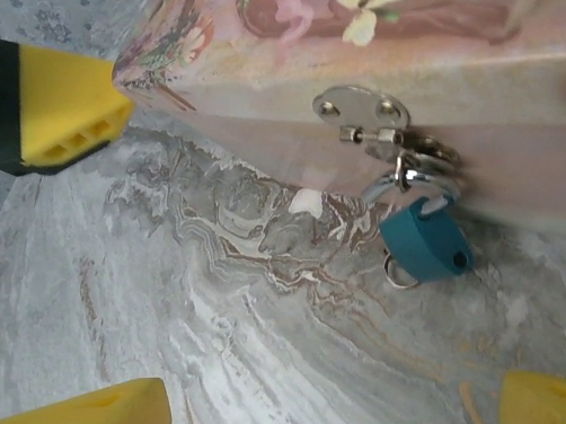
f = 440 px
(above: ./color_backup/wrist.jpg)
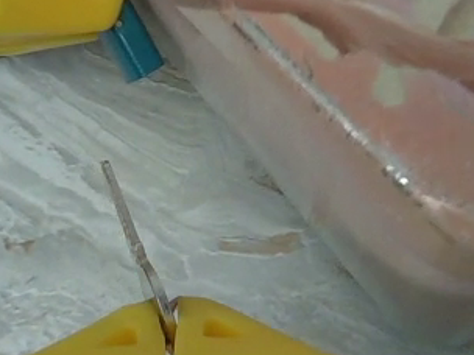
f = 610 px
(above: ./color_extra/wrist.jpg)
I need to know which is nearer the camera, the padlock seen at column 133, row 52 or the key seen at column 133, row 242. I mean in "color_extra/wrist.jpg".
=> The padlock.
